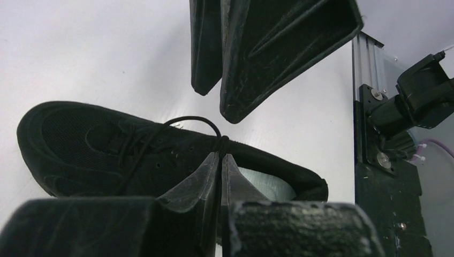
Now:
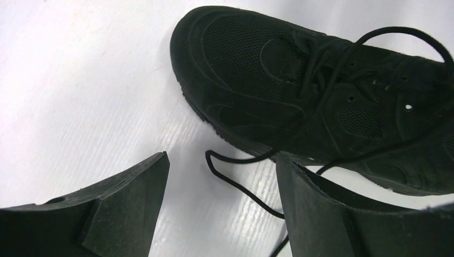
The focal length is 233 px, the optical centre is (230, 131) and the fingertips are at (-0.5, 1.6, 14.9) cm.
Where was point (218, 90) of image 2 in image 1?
[51, 164]
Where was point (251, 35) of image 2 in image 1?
[83, 121]
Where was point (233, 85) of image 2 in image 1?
[65, 159]
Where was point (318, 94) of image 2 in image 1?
[133, 163]
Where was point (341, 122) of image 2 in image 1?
[153, 184]
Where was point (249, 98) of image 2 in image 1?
[77, 169]
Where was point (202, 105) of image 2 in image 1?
[40, 178]
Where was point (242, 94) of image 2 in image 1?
[71, 165]
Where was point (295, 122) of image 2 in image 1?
[118, 187]
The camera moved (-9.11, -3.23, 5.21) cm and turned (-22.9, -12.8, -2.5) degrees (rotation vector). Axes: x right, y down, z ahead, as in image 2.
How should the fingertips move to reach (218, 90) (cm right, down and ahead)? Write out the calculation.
Match in image 1: (51, 164)
Lens distortion: small
Without the rotation = (51, 164) rotated by (22.9, 12.8, 2.5) degrees = (120, 65)
Shift in x = 120 − 218 = -98 px
Pixels from centre = 120 − 230 = -110 px
Depth = (focal length × move right − pixels from centre × move ahead) / shift = (233 × (-9.11) − (-110) × 5.21) / (-98) = (-2122.63 − (-573.1)) / (-98) = -1549.53 / (-98) = 15.8 cm
Right of the camera = (x − centre x) × depth / focal length = (218 − 230) × 15.8 / 233 = -0.8 cm
Down from the camera = (y − centre y) × depth / focal length = (90 − 131) × 15.8 / 233 = -2.8 cm
From the fingertips = (right, down, depth) − fingertips = (-0.8, -2.8, 15.8) − (-0.5, 1.6, 14.9) = (-0.3, -4.4, 0.9) cm
Between the fingers? no
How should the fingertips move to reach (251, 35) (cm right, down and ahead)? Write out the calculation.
Match in image 1: (83, 121)
Lens distortion: small
Without the rotation = (83, 121) rotated by (22.9, 12.8, 2.5) degrees = (140, 22)
Shift in x = 140 − 251 = -111 px
Pixels from centre = 140 − 230 = -90 px
Depth = (focal length × move right − pixels from centre × move ahead) / shift = (233 × (-9.11) − (-90) × 5.21) / (-111) = (-2122.63 − (-468.9)) / (-111) = -1653.73 / (-111) = 14.9 cm
Right of the camera = (x − centre x) × depth / focal length = (251 − 230) × 14.9 / 233 = 1.3 cm
Down from the camera = (y − centre y) × depth / focal length = (35 − 131) × 14.9 / 233 = -6.1 cm
From the fingertips = (right, down, depth) − fingertips = (1.3, -6.1, 14.9) − (-0.5, 1.6, 14.9) = (1.8, -7.7, 0.0) cm
Between the fingers? no
